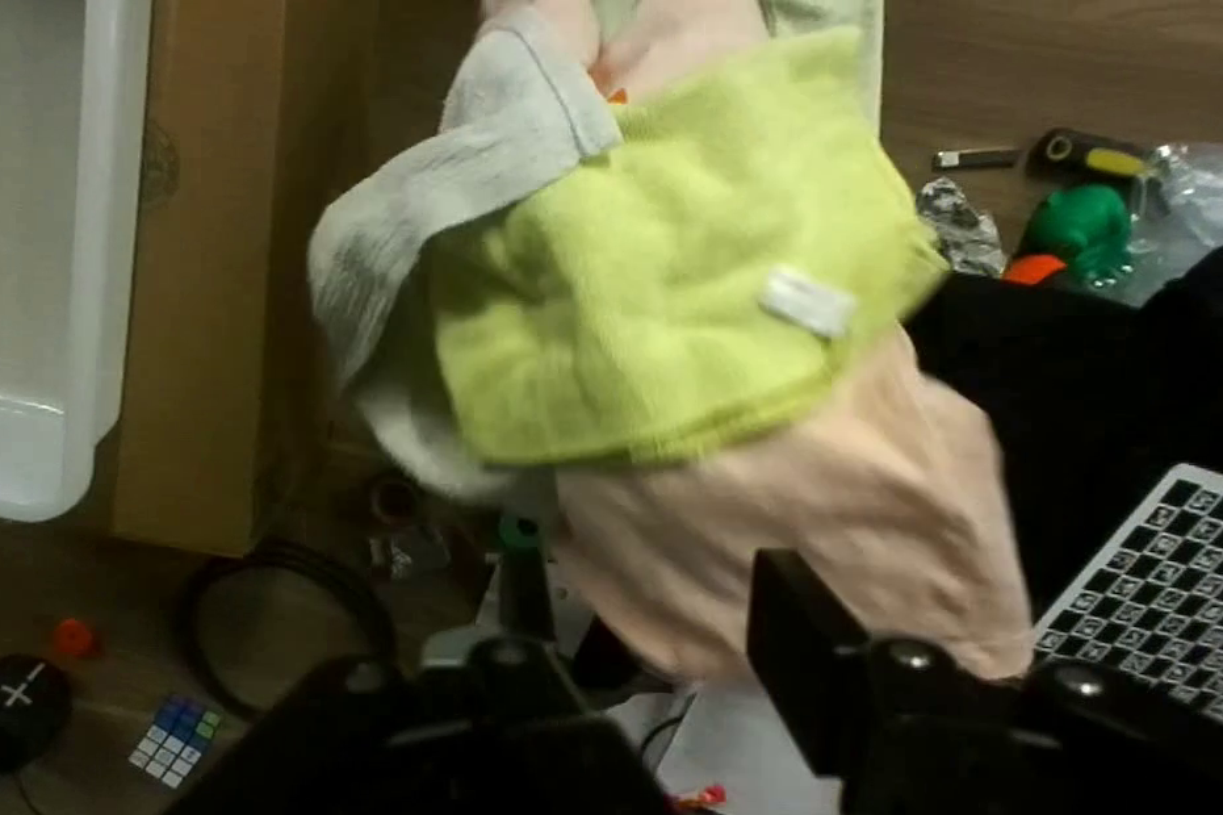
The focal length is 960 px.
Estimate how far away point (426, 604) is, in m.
0.911
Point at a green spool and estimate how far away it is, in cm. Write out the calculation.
Location: (1079, 232)
Edge pixels: (1068, 264), (1106, 186)
Apparent span = sqrt((1106 - 1068)**2 + (264 - 186)**2) = 87 px
Physical span ~ 6.3 cm
Depth = focal length * physical span / apparent span = 960 * 6.3 / 87 = 69.5 cm
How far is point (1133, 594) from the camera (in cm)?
66.3
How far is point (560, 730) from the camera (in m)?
0.102
